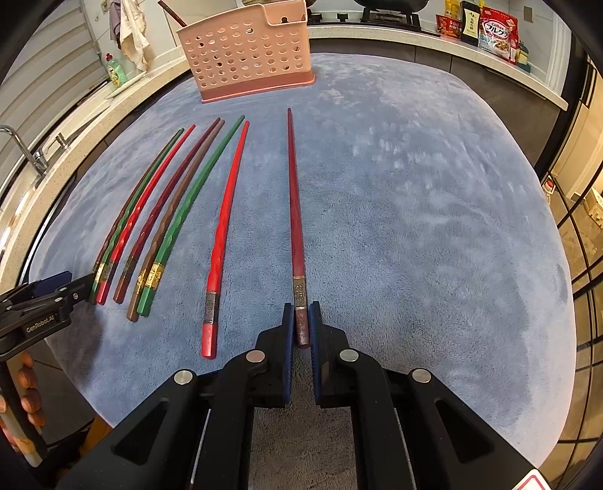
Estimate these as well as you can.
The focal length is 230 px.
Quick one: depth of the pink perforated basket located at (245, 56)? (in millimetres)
231 mm
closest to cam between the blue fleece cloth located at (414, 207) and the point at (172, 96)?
The blue fleece cloth located at (414, 207)
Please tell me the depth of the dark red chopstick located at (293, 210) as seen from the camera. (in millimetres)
158 mm
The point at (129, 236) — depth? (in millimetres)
170 mm
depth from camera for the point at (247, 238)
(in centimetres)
15.3 cm
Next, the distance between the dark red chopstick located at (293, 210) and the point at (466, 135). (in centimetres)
21.8 cm
